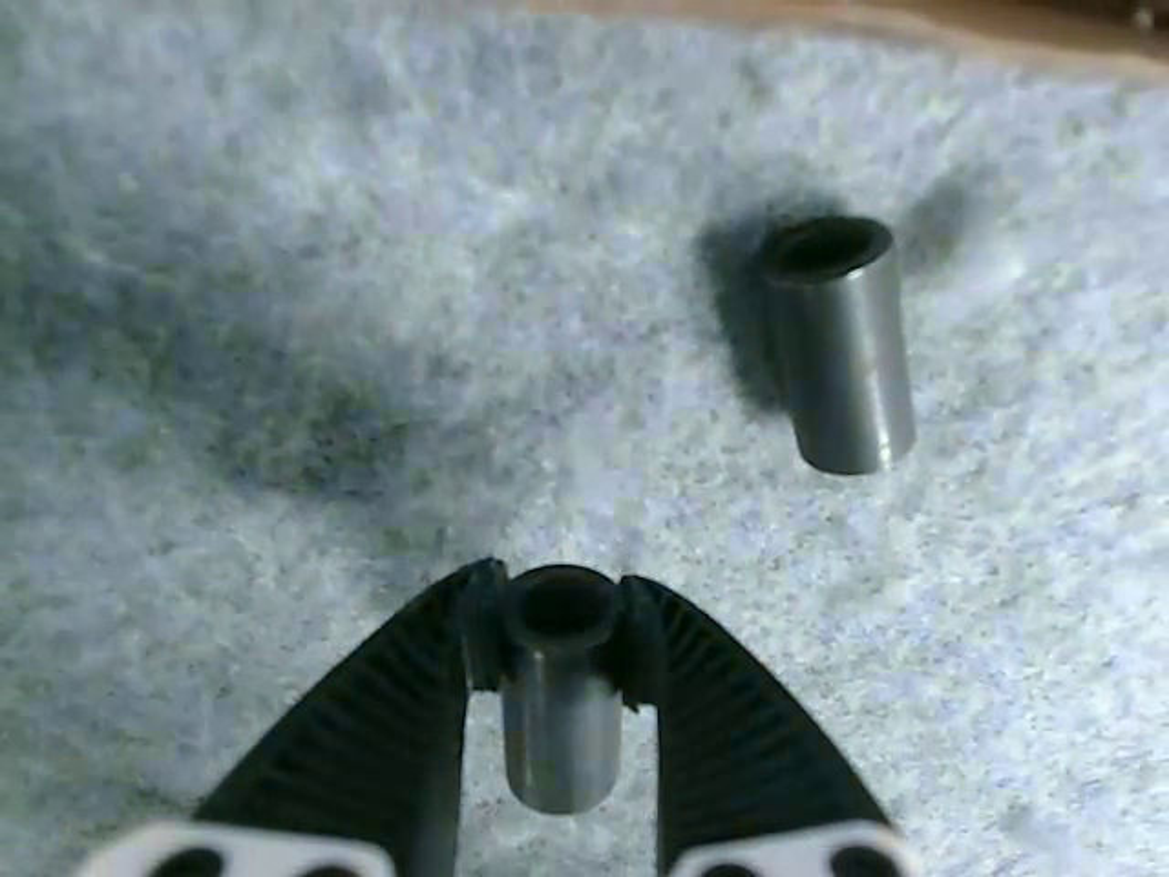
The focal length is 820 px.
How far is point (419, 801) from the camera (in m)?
0.082
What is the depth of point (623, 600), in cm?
11.8
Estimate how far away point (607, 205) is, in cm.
11.1
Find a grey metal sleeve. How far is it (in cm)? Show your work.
Position in the image: (830, 269)
Edge pixels: (823, 220), (859, 473)
Size in pixels = √((859 - 823)² + (473 - 220)²) = 256 px
Physical size ≈ 3.7 cm
Distance from the camera = focal length × physical size / size in pixels = 820 × 3.7 / 256 = 11.9 cm
